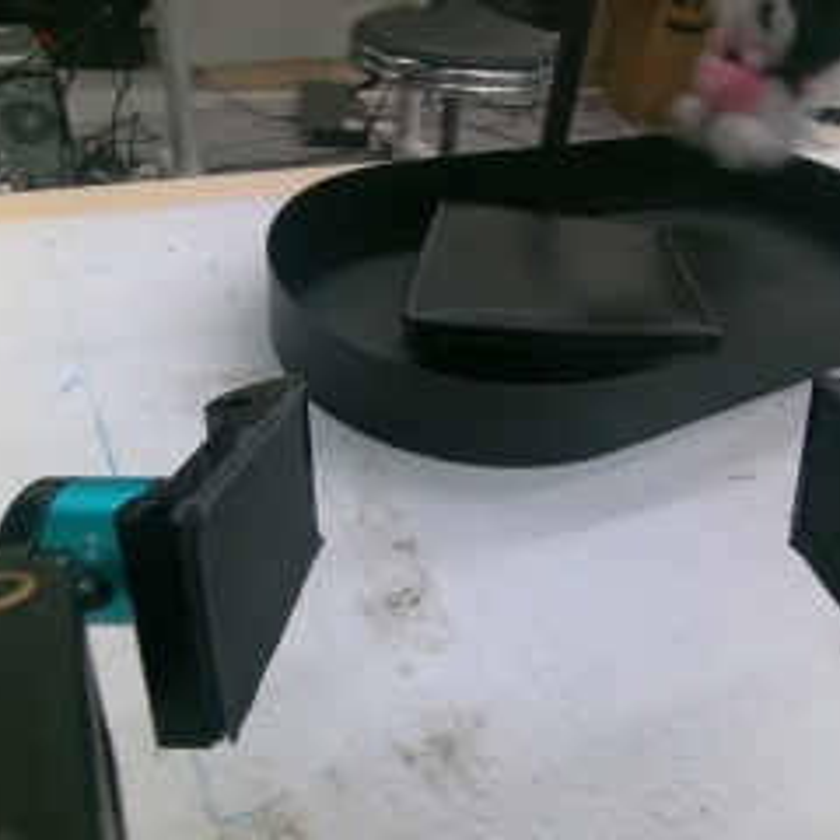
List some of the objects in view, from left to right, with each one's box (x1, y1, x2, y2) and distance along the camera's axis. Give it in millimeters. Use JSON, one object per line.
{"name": "black office chair", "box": [350, 0, 560, 158], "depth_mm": 1031}
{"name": "black leather wallet", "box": [402, 203, 721, 350], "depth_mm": 257}

